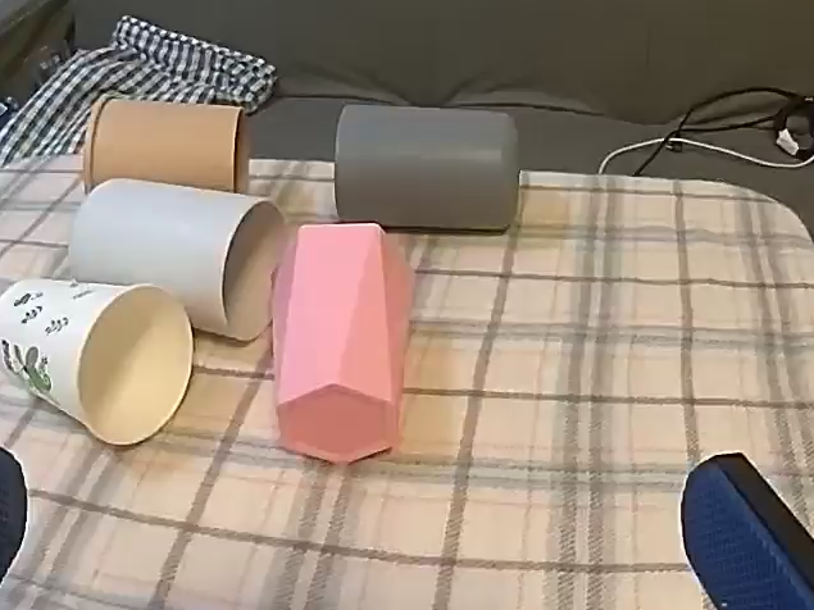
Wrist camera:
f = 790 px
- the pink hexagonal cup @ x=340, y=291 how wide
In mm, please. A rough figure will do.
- 55 mm
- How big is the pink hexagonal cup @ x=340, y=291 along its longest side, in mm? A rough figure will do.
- 107 mm
